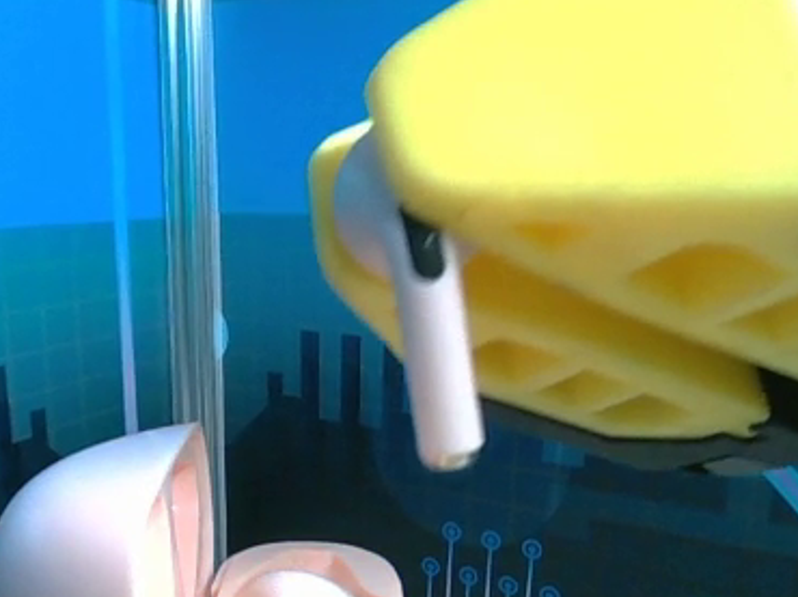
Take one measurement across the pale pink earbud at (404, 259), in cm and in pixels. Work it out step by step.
Actual size ≈ 2.9 cm
Opposite edges: (362, 141), (475, 453)
Size in pixels = √((475 - 362)² + (453 - 141)²) = 332 px
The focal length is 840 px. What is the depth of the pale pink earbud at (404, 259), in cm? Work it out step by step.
Depth = focal length · actual size / size in pixels = 840 · 2.9 / 332 = 7.3 cm
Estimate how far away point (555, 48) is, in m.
0.066
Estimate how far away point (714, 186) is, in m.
0.062
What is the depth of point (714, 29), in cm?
6.3
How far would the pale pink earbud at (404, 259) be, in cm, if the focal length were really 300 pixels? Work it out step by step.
Depth = focal length · actual size / size in pixels = 300 · 2.9 / 332 = 2.6 cm
